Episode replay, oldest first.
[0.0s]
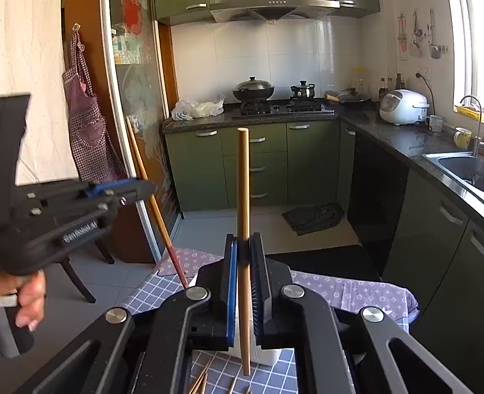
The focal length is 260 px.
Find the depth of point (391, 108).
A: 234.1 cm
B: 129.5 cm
B
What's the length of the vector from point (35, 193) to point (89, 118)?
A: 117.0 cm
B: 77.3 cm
A
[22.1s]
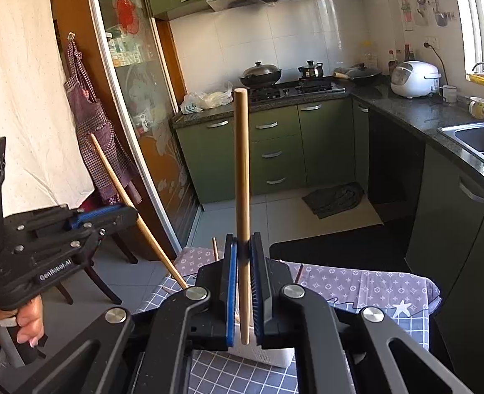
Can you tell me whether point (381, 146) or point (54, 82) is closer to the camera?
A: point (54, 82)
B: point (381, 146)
A
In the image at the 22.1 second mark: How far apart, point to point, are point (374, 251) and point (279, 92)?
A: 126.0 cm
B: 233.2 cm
A
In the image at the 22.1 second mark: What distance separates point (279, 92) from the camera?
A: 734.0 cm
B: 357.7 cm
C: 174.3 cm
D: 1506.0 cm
C
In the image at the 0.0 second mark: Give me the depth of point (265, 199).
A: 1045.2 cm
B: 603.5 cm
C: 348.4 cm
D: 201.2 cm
D
